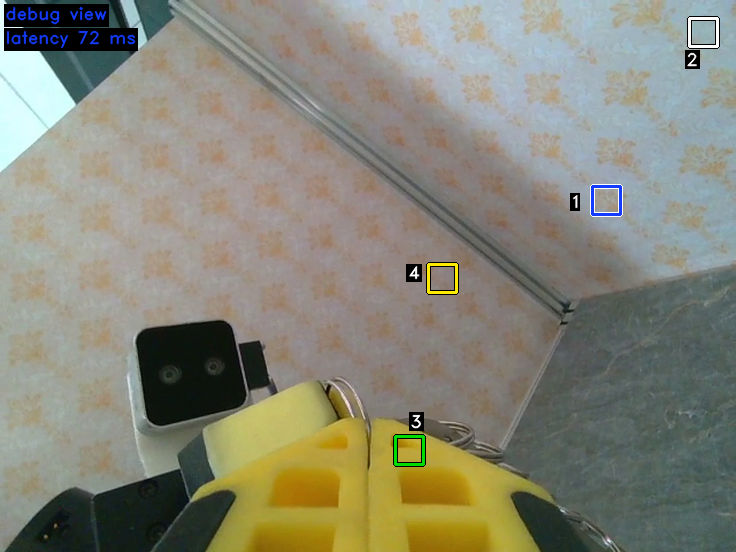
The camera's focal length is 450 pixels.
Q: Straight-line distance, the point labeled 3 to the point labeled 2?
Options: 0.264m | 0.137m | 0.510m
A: 0.510m
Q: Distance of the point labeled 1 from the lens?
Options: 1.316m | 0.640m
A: 0.640m
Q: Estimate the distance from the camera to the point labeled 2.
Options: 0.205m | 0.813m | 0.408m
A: 0.408m
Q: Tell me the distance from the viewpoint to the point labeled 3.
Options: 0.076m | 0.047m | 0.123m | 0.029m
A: 0.076m
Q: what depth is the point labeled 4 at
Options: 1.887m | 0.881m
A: 0.881m
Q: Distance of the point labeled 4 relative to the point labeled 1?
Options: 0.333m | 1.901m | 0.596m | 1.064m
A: 0.333m
